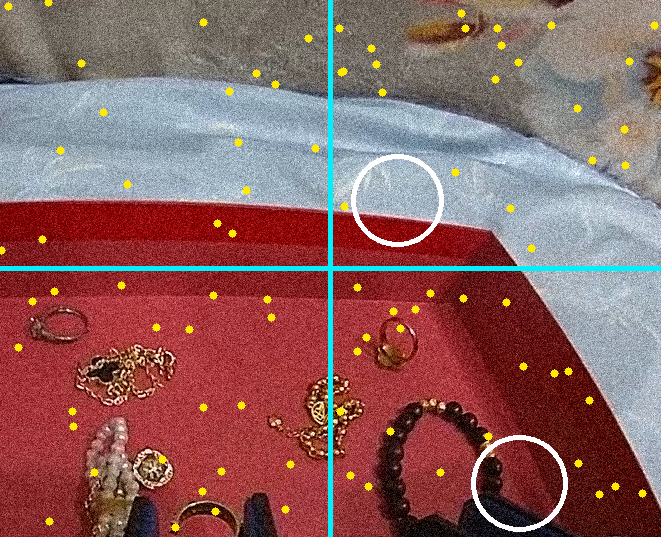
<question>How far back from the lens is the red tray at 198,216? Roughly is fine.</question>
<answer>Approximately 21 cm.</answer>
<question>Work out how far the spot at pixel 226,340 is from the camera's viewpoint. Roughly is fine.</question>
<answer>Maybe 22 cm.</answer>
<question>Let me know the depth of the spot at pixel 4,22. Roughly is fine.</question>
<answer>About 31 cm.</answer>
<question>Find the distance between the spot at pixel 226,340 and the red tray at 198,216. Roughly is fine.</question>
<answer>I get 5 cm.</answer>
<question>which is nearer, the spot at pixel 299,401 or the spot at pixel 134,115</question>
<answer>The spot at pixel 299,401 is closer to the camera.</answer>
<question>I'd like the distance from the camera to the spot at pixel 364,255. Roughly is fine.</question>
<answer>I'd estimate 25 cm.</answer>
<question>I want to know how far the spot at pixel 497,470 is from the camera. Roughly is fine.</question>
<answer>About 21 cm.</answer>
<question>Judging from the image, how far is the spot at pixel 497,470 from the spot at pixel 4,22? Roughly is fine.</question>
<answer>40 cm or so.</answer>
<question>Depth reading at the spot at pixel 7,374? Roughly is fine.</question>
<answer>The camera is 18 cm from the spot at pixel 7,374.</answer>
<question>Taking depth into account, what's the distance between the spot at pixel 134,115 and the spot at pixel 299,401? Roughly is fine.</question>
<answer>Approximately 21 cm.</answer>
